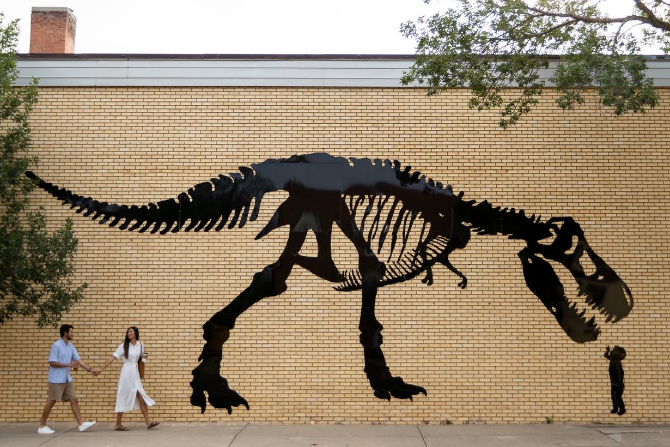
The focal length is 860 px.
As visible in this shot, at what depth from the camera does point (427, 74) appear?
13.5 meters

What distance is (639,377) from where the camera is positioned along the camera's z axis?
14.0m

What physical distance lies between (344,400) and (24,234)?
556cm

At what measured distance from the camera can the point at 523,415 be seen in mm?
13890

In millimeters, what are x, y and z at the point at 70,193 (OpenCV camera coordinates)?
(-4421, -497, 14353)

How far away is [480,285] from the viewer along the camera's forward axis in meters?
14.2

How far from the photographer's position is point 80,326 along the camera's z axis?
14.1 metres

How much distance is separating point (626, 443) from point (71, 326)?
26.9 feet

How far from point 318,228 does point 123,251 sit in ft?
10.7

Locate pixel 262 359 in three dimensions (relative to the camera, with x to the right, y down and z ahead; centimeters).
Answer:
(-118, 219, 1401)

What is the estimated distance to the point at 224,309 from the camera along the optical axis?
1408 centimetres

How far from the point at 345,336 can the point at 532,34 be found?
564 centimetres

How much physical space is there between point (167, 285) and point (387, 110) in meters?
4.70

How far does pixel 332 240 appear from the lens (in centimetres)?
1425

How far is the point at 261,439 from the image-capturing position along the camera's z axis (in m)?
12.3

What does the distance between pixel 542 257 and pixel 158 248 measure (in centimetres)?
631

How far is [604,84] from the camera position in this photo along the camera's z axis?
12345 millimetres

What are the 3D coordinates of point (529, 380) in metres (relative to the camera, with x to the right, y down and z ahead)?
(3.11, 2.51, 13.98)
